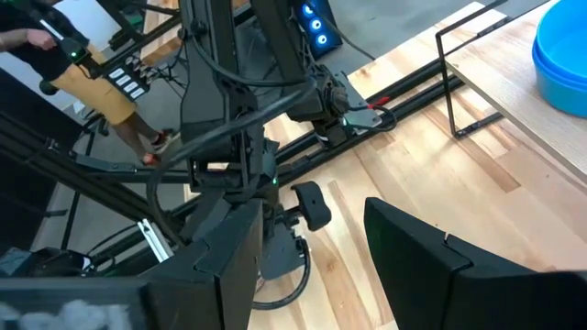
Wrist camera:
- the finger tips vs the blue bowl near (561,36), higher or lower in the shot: Lower
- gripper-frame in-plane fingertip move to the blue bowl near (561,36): Right 0.249 m, then up 0.071 m
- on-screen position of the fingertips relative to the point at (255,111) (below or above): Below
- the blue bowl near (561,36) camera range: 0.287 m
